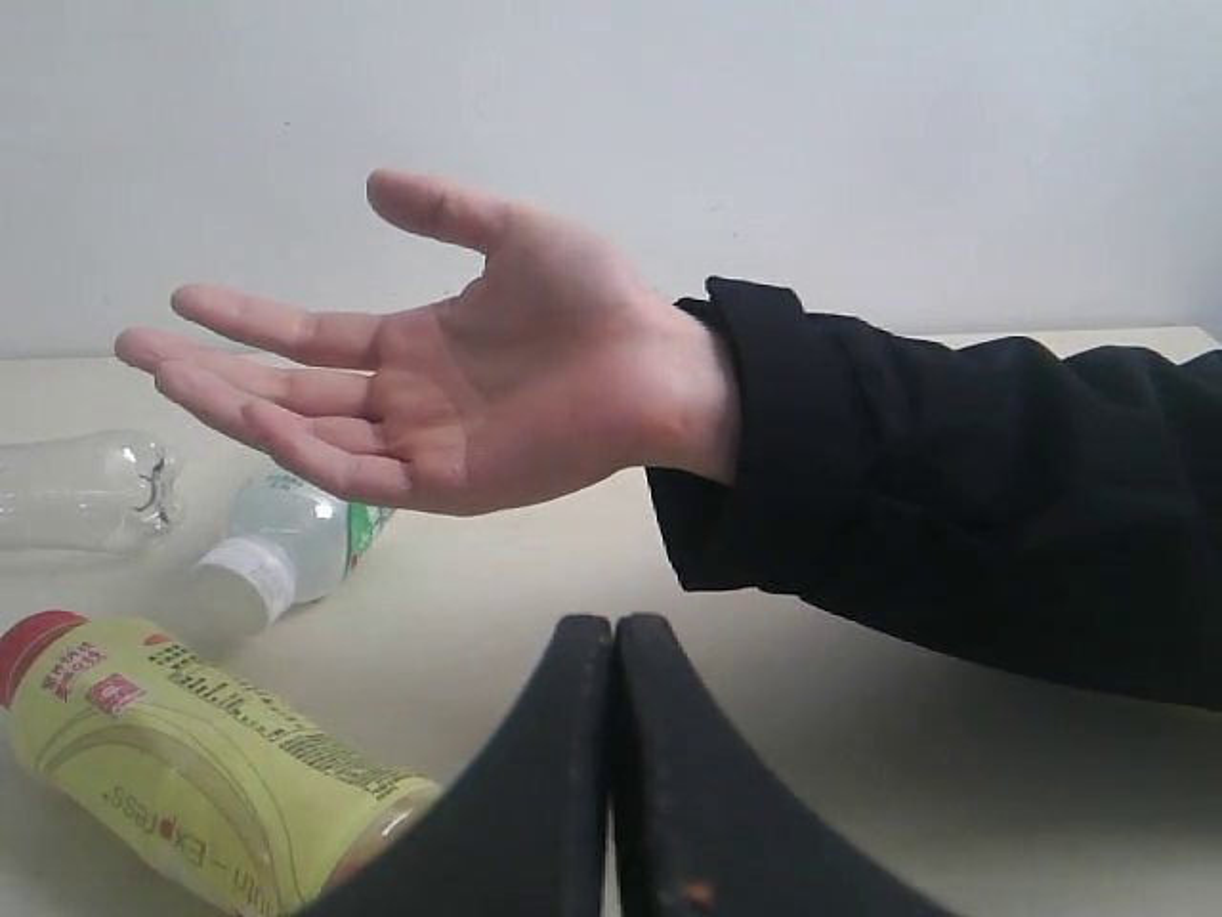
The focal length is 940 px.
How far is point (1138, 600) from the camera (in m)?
0.27
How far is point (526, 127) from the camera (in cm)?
63.3
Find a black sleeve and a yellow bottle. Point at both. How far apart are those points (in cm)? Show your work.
Black sleeve: pixel (1003, 505), depth ~ 26.3 cm
Yellow bottle: pixel (235, 797), depth ~ 27.9 cm
Gap in the image plane ~ 23.5 cm
Depth gap = 27.9 - 26.3 = 1.6 cm
Total distance = sqrt(gap in the image plane**2 + depth gap**2) = sqrt(23.5**2 + 1.6**2) = 23.6 cm
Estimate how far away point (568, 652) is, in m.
0.10
